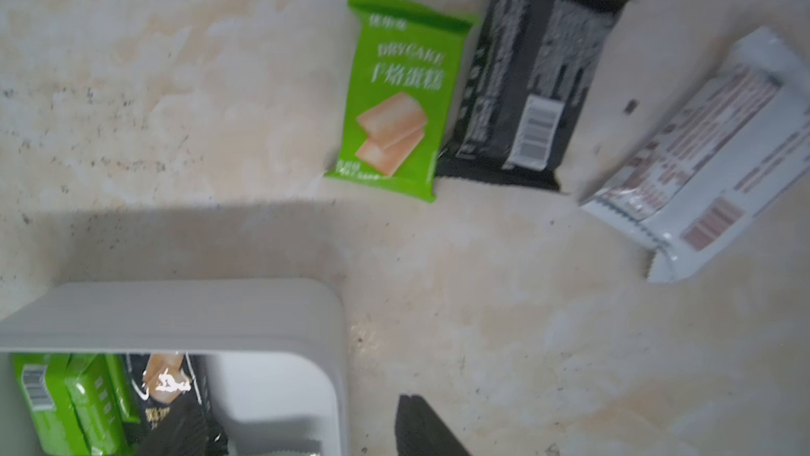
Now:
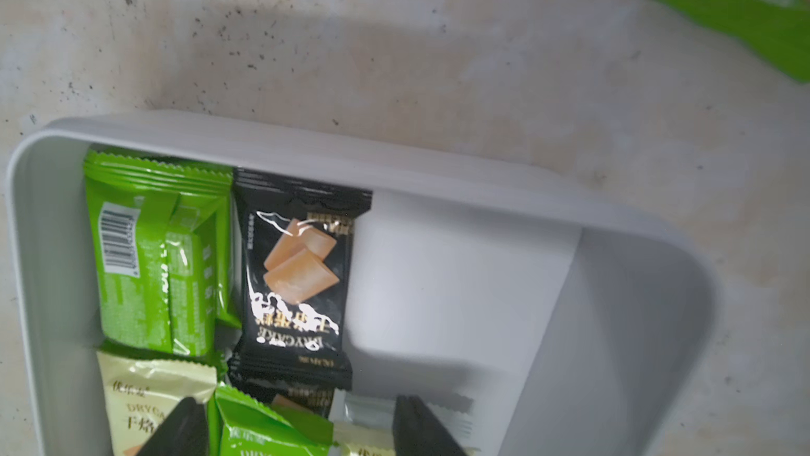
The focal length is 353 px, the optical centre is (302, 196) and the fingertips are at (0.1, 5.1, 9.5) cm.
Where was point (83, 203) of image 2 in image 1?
[10, 369]
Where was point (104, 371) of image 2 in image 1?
out of view
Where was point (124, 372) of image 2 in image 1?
out of view
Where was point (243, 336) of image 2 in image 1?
[144, 431]
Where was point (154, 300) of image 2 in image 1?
[70, 422]
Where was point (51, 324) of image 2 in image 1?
out of view
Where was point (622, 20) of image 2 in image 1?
[317, 185]
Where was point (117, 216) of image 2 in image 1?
[32, 373]
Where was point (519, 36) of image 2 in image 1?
[264, 203]
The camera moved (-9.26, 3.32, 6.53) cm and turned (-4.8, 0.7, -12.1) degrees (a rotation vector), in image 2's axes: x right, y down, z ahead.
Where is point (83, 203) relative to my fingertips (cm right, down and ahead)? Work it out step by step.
Match in image 1: (10, 369)
Lens distortion: small
Without the rotation = (10, 369) rotated by (4.8, -0.7, 12.1) degrees = (-15, 272)
Parallax in x = -15 - 83 = -98 px
Pixels from centre = -15 - 302 = -317 px
Depth = (focal length * move right - pixels from centre * move ahead) / parallax = (353 * (-9.26) - (-317) * 6.53) / (-98) = (-3268.78 - (-2070.01)) / (-98) = -1198.77 / (-98) = 12.2 cm
Right of the camera = (x - centre x) * depth / focal length = (83 - 302) * 12.2 / 353 = -7.6 cm
Down from the camera = (y - centre y) * depth / focal length = (203 - 196) * 12.2 / 353 = 0.2 cm
From the fingertips = (right, down, depth) - fingertips = (-7.6, 0.2, 12.2) - (0.1, 5.1, 9.5) = (-7.7, -4.9, 2.7) cm
If I closed now, would that point be between the fingertips? no
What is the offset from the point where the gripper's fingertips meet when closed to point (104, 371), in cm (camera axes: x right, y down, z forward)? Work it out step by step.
Match in image 1: out of view, so can't triangulate
Depth ≈ 14.6 cm
Right of the camera ≈ -8.2 cm
Down from the camera ≈ 6.8 cm
From the fingertips = (right, down, depth) - fingertips = (-8.2, 6.8, 14.6) - (0.1, 5.1, 9.5) = (-8.3, 1.7, 5.1) cm
If I closed now, would that point be between the fingertips? no
